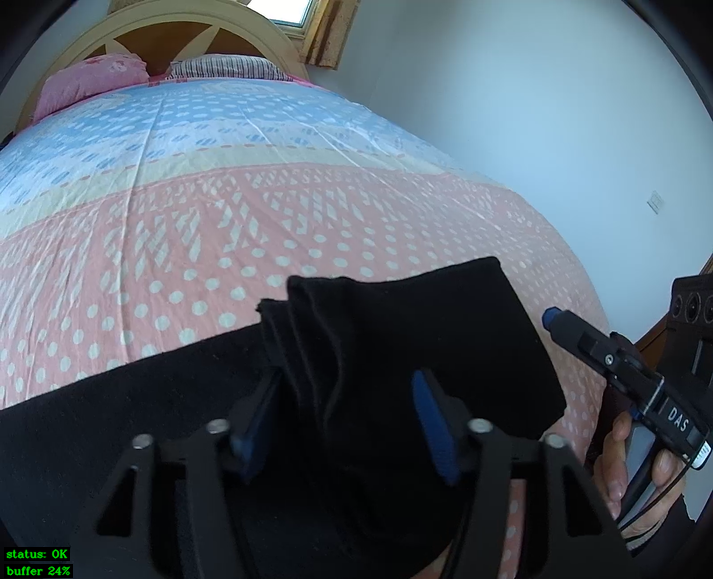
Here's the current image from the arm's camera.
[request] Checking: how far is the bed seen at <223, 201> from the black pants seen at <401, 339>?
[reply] 199 mm
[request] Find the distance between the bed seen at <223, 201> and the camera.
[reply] 216 mm
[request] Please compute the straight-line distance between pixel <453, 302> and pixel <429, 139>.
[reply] 1767 mm
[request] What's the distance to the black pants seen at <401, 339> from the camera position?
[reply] 122 mm
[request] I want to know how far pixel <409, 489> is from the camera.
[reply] 95 mm
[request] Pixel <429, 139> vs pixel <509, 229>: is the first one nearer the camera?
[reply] no
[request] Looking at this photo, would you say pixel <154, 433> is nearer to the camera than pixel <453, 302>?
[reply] yes
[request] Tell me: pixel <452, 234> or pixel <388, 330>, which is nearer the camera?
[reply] pixel <388, 330>
